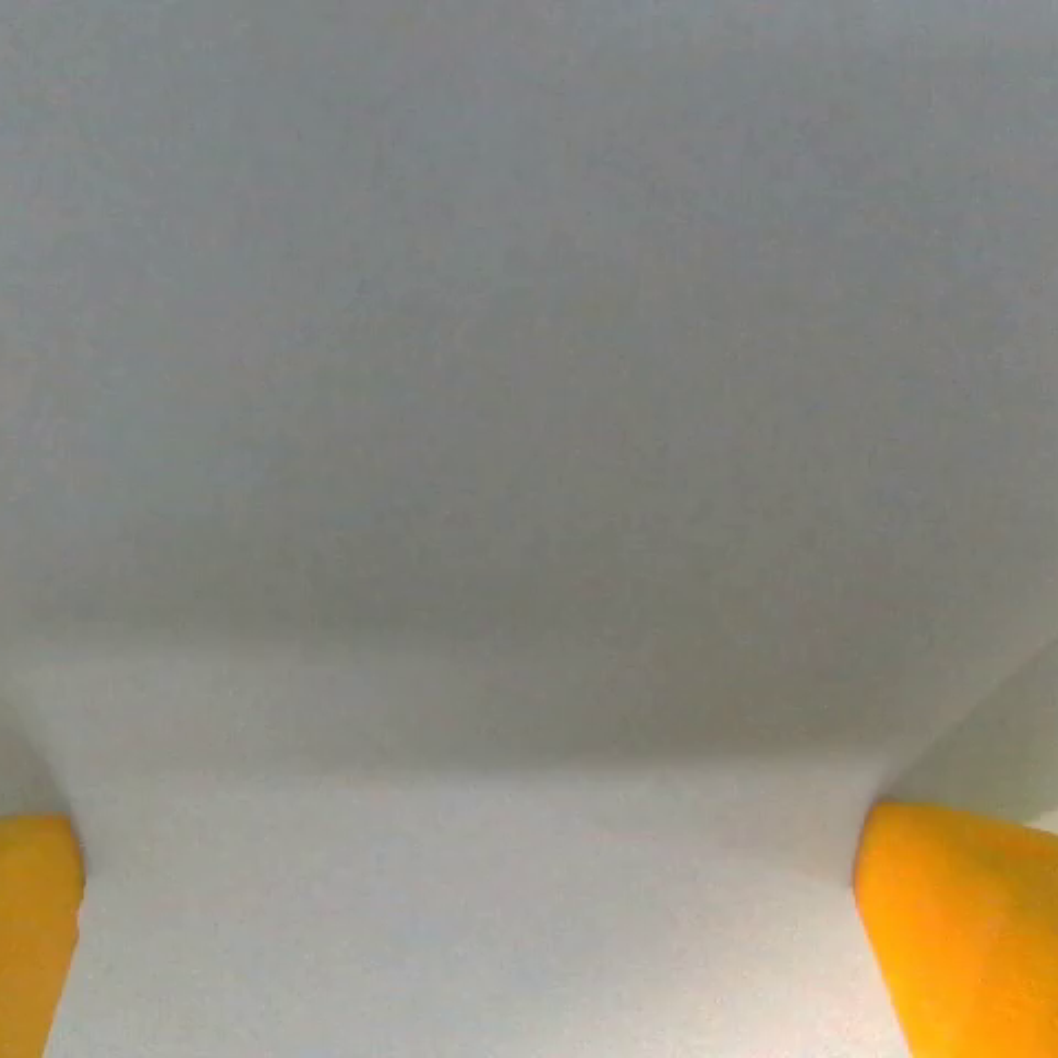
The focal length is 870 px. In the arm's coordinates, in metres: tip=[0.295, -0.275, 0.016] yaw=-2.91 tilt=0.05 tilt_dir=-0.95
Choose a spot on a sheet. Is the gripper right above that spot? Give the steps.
Sheet: at (441, 441)
Going straight down, the gripper lands at: (464, 850)
Error right in the picture: about -0.001 m
Error up in the picture: about 0.047 m
Picture right, in the arm's axes = (cos(yaw), sin(yaw)) = (cos(-2.91), sin(-2.91)) = (-0.973, -0.230)
Picture up, in the arm's axes = (-sin(yaw), cos(yaw)) = (0.230, -0.973)
Move = error right * picture right + error up * picture up = -0.001 * (-0.973, -0.230) + 0.047 * (0.230, -0.973) = (0.012, -0.046) m
Goal = tip + move = (0.295, -0.275) + (0.012, -0.046) = (0.307, -0.321) m
Distance to move = sqrt(0.012^2 + (-0.046)^2) = 0.048 m
Lined up (within 0.02 m)? 0.048 >= 0.02, so no
